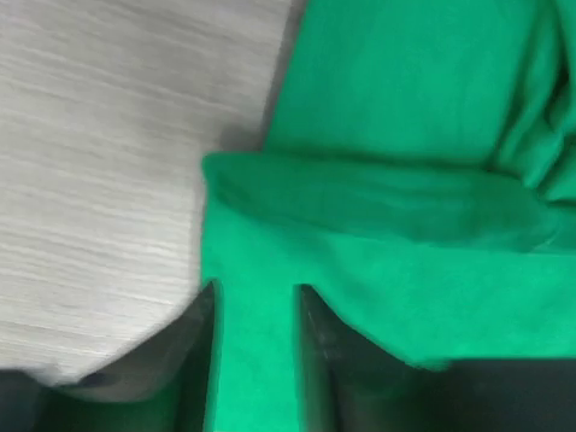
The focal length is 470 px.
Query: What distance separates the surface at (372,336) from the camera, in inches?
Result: ~8.9 inches.
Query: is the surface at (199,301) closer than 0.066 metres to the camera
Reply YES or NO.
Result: NO.
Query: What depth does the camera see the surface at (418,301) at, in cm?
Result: ~21.8 centimetres.
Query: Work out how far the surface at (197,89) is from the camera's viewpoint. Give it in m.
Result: ~0.166 metres.
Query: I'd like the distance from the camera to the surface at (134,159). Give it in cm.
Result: ~17.4 centimetres.
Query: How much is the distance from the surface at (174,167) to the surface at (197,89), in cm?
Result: ~3.1 centimetres.
